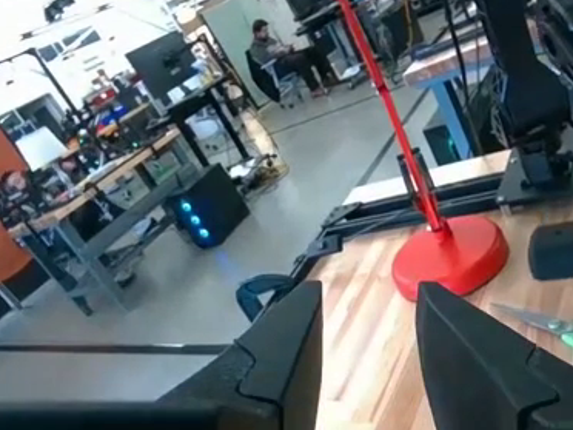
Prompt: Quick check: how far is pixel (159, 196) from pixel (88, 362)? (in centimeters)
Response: About 124.3 cm

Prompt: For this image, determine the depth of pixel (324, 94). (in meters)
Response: About 6.182 m

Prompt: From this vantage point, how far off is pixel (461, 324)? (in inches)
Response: About 3.2 in

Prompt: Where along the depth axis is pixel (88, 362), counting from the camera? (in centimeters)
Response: About 298.6 cm

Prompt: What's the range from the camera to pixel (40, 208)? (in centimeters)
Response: About 330.2 cm

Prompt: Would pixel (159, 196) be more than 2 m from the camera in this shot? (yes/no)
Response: Yes

